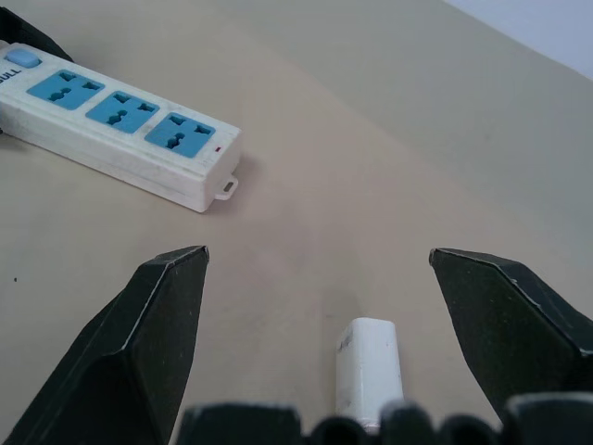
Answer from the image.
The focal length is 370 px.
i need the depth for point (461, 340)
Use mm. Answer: 87 mm.
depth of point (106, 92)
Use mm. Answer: 229 mm.
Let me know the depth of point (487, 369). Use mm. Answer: 76 mm.
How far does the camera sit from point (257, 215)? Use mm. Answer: 241 mm.
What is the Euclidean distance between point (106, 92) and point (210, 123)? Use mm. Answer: 69 mm.
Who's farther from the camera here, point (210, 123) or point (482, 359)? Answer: Point (210, 123).
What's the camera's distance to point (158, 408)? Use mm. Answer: 66 mm.
